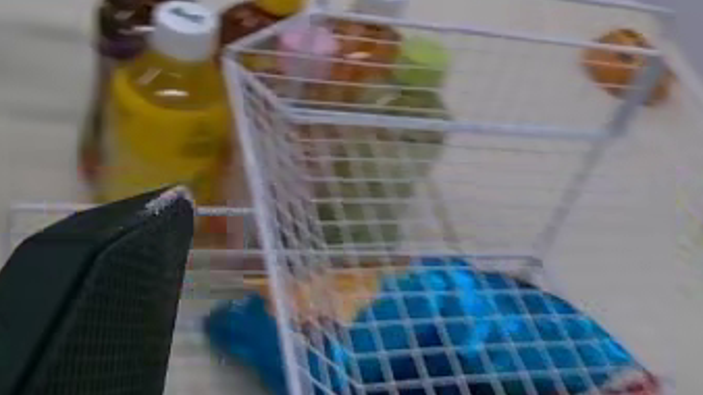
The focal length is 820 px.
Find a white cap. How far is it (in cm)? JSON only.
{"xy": [186, 28], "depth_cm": 36.9}
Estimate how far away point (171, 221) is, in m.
0.093
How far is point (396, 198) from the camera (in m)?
0.433
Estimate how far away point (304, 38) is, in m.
0.389
